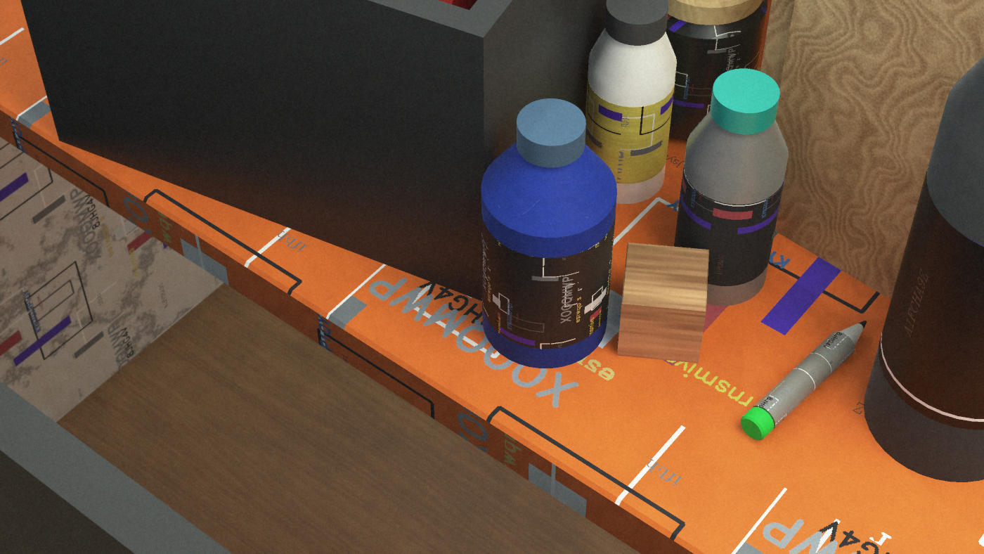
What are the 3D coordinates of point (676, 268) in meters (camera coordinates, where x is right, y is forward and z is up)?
(0.087, 0.773, 0.004)

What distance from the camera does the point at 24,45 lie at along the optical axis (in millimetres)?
941

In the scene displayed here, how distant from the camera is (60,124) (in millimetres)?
877

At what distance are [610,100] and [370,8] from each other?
15.4cm

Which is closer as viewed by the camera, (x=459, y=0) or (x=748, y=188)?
(x=748, y=188)

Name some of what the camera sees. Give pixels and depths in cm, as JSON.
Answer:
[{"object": "marker", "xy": [800, 382], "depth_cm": 76.0}, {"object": "cube", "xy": [663, 302], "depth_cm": 75.9}]

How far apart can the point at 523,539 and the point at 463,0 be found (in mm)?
907

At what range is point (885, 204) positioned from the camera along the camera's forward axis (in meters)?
0.775

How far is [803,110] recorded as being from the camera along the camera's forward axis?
77.7 cm

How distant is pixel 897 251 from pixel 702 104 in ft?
0.446

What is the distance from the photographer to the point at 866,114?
750mm

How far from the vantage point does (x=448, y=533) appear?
171.1cm

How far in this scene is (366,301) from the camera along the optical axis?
811mm

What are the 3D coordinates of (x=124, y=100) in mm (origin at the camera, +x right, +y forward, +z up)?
(-188, 834, 90)

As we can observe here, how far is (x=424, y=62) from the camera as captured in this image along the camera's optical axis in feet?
2.332

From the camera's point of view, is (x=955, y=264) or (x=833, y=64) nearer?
(x=955, y=264)

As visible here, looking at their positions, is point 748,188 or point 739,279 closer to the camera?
point 748,188

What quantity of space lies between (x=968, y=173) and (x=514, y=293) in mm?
220
